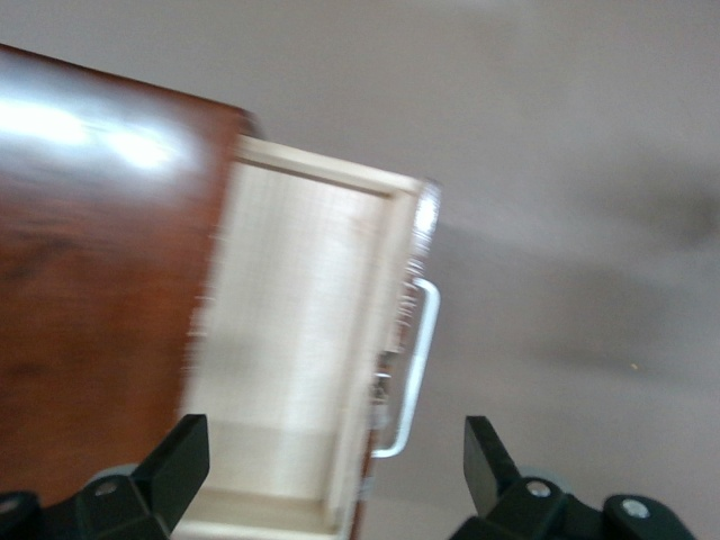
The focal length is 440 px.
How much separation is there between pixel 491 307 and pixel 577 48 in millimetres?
339

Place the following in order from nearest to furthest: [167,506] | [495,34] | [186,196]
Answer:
1. [167,506]
2. [186,196]
3. [495,34]

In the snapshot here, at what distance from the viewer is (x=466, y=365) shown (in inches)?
21.55

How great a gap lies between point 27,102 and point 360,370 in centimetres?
31.5

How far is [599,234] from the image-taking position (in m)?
0.555

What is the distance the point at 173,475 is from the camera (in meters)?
0.124

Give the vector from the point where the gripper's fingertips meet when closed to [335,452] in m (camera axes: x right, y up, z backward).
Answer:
(-0.016, -0.109, -0.255)

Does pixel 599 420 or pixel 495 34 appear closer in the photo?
pixel 495 34

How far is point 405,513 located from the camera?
21.72 inches

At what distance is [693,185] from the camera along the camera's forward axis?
0.565m

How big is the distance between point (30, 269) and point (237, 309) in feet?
0.532

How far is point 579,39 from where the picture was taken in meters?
0.535

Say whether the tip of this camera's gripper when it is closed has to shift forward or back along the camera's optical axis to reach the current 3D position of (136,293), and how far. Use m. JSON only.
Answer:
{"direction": "forward", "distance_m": 0.131}

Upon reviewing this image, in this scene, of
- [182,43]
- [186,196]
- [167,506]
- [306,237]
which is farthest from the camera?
[182,43]

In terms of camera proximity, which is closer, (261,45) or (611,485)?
(261,45)

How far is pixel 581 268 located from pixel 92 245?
1.742ft

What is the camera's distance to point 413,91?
51.7 cm

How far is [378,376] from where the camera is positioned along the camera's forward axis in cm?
36.8

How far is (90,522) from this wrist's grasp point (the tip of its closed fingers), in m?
0.087

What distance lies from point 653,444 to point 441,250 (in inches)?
15.60

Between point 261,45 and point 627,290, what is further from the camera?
point 627,290

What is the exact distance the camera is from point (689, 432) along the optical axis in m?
0.588

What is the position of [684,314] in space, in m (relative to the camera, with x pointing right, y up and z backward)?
(0.428, -0.053, -0.575)

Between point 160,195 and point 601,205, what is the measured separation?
513 mm

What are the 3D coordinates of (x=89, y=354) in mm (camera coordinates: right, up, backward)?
(-187, -55, -295)

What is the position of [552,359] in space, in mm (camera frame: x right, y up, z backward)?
(244, -109, -559)

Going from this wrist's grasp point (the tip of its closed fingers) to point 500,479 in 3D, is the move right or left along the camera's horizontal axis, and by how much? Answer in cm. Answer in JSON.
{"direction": "right", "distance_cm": 4.6}
